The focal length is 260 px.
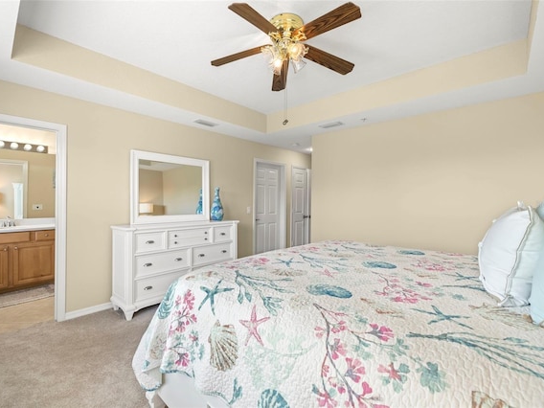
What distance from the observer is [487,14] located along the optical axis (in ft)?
6.48

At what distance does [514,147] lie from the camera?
2.81 meters

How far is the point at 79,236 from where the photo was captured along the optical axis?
2738mm

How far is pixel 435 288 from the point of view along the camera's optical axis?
132 centimetres

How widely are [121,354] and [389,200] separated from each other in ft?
11.2

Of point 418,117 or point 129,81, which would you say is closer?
point 129,81

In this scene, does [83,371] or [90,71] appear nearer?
[83,371]

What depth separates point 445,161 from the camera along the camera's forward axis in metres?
3.17

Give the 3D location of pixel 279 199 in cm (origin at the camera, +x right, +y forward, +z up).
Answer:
(13, 528, 9)

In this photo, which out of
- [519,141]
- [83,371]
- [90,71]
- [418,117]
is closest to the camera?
[83,371]

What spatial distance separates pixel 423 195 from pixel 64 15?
391 cm

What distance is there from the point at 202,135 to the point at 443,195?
10.7ft

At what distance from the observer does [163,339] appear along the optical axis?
140 cm

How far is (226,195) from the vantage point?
4203mm

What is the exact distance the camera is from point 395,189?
354 cm

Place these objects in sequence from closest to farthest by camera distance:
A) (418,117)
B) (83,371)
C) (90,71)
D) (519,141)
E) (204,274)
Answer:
(204,274) → (83,371) → (90,71) → (519,141) → (418,117)

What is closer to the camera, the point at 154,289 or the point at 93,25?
the point at 93,25

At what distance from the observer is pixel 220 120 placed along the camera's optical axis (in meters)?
3.43

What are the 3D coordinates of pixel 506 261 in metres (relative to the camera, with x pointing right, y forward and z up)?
(1.00, 1.16, -0.25)

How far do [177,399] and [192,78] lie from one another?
287cm

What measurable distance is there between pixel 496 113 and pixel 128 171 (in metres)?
4.16

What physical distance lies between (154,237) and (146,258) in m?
0.24

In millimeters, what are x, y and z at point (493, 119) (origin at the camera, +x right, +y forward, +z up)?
(2372, 2909, 909)
